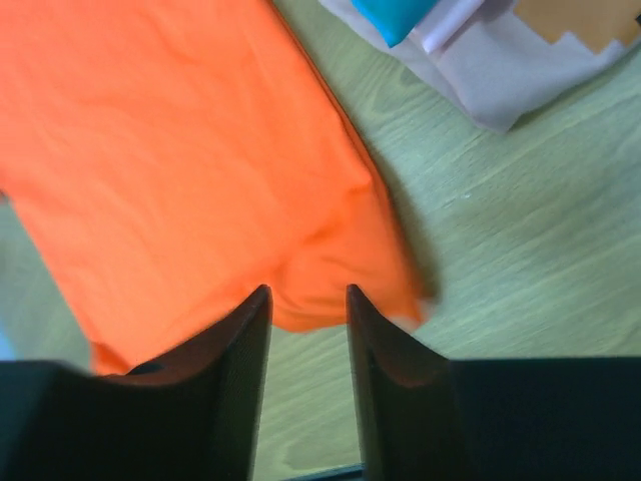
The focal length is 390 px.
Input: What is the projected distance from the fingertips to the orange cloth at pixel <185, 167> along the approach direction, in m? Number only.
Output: 0.165
